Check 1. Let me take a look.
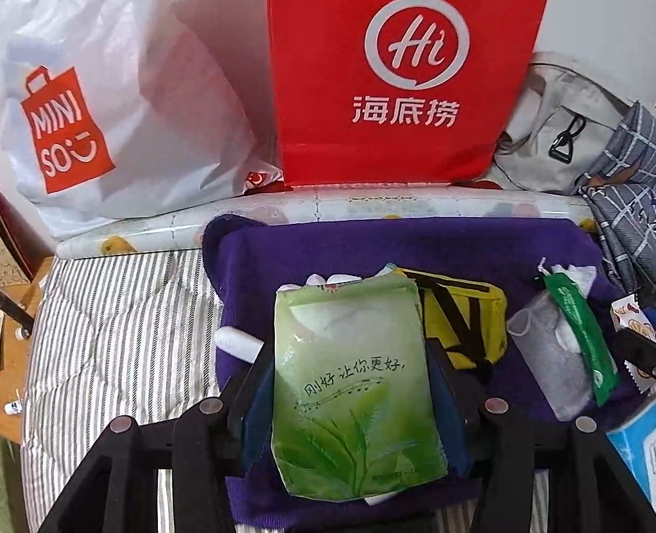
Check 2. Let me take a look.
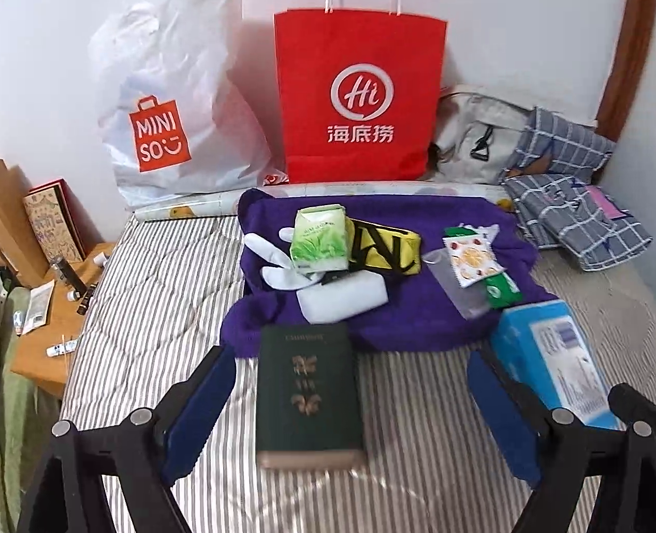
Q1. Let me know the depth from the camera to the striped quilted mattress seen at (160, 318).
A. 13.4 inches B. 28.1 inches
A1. A

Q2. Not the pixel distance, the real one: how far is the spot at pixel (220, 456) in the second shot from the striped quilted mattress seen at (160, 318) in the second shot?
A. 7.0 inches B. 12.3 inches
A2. A

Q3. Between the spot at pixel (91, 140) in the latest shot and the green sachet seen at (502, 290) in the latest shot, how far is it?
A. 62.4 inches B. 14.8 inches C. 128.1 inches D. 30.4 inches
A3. D

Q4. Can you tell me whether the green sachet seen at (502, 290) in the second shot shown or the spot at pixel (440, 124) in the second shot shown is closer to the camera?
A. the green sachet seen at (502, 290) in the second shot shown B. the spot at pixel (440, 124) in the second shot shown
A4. A

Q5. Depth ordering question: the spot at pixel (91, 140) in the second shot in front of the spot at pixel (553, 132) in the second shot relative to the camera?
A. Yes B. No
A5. B

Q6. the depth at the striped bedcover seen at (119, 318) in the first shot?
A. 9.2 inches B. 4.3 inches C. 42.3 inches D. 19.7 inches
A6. A

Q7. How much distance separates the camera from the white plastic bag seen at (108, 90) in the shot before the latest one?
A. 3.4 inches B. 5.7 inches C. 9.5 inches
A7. B

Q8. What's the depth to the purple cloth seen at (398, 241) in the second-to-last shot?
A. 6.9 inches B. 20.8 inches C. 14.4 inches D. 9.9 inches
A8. D

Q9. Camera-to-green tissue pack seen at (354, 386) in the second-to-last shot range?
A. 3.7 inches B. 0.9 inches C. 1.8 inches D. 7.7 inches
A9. A

